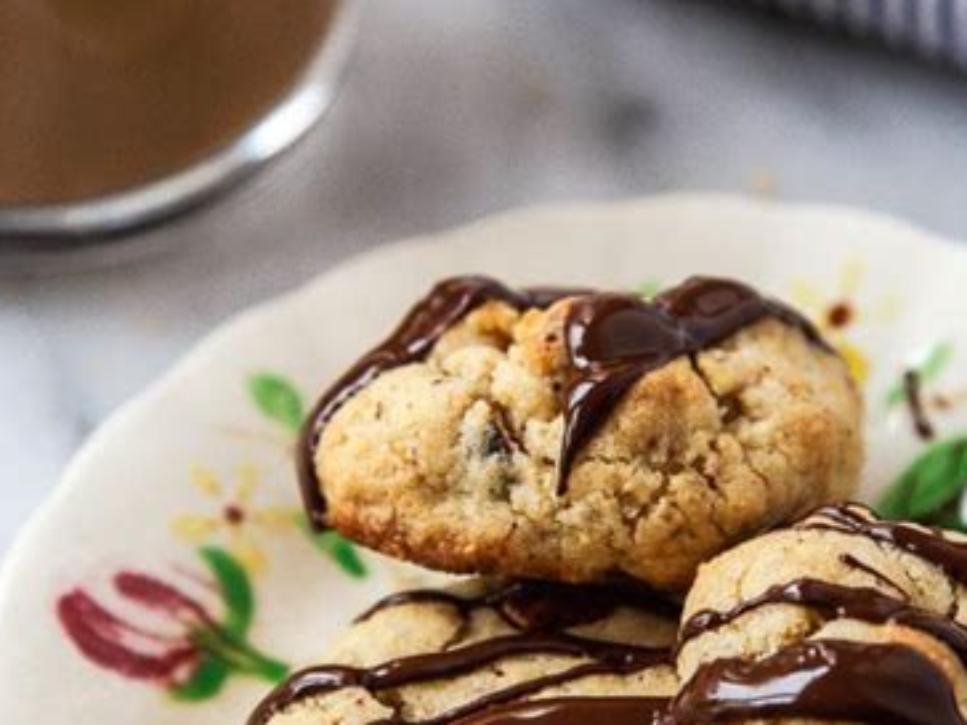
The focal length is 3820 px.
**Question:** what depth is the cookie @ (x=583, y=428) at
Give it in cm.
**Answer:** 42.9

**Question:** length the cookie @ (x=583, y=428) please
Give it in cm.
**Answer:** 6.4

